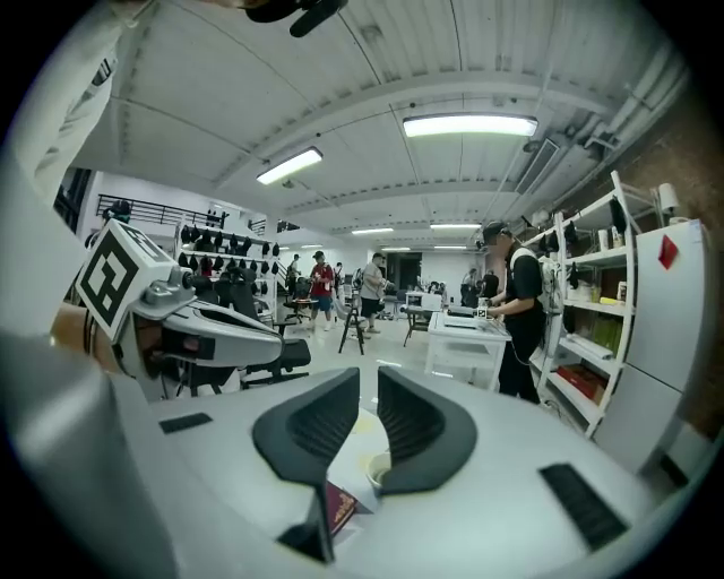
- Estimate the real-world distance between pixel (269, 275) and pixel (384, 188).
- That's roughly 3.03 m.
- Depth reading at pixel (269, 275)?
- Looks like 3.48 m.
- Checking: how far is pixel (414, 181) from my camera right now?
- Roughly 2.72 m from the viewpoint.
